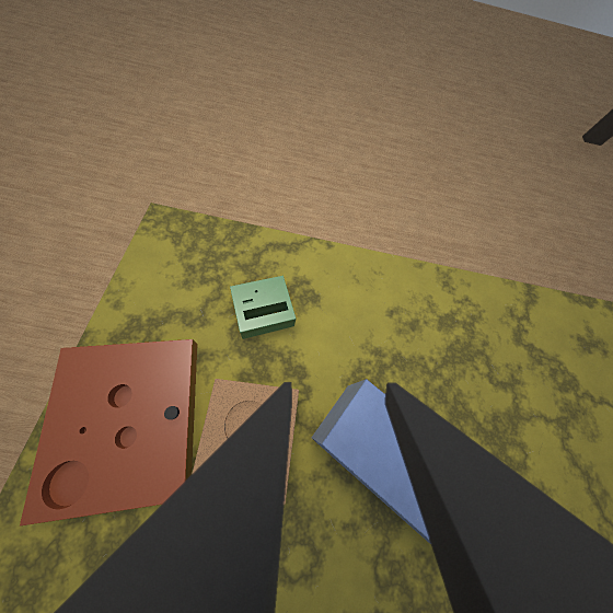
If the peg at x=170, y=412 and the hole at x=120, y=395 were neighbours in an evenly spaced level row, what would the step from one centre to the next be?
67mm
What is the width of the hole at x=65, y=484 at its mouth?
45mm
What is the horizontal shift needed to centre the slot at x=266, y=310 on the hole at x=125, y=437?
220mm
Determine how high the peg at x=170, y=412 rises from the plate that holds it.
7mm
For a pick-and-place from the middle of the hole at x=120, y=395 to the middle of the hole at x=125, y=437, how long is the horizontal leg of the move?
49mm
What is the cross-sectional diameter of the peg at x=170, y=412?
15mm
